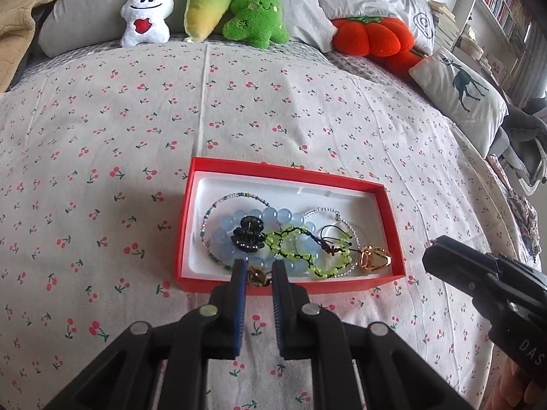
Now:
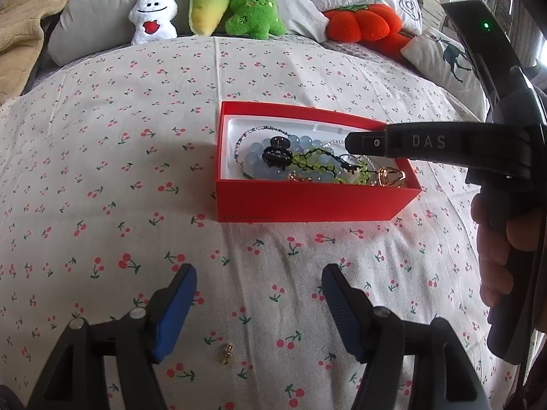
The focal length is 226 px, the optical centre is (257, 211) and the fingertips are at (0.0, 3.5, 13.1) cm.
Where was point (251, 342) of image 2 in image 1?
[210, 407]
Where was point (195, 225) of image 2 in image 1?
[160, 295]
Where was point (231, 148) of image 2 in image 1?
[198, 221]
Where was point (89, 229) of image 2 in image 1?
[59, 285]
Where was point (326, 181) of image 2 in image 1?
[298, 275]
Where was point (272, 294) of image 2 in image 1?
[232, 370]
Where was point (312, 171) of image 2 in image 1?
[285, 259]
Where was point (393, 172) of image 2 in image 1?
[379, 255]
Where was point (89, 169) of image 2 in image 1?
[59, 210]
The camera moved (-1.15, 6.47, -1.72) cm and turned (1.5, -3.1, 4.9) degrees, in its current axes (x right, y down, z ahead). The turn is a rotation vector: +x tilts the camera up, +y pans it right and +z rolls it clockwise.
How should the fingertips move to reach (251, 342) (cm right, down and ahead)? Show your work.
In image 1: (210, 407)
Lens distortion: too large to triangulate
Estimated depth ≈ 13.1 cm
Right of the camera ≈ -0.4 cm
Down from the camera ≈ 8.6 cm
From the fingertips = (right, down, depth) − fingertips = (-0.4, 8.6, 13.1) − (0.0, 3.5, 13.1) = (-0.4, 5.1, 0.0) cm
If I closed now, would that point be between the fingertips? no
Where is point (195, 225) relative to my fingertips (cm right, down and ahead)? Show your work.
In image 1: (160, 295)
Lens distortion: too large to triangulate
Estimated depth ≈ 17.3 cm
Right of the camera ≈ -4.9 cm
Down from the camera ≈ 1.1 cm
From the fingertips = (right, down, depth) − fingertips = (-4.9, 1.1, 17.3) − (0.0, 3.5, 13.1) = (-4.9, -2.4, 4.2) cm
If I closed now, would that point be between the fingertips? no
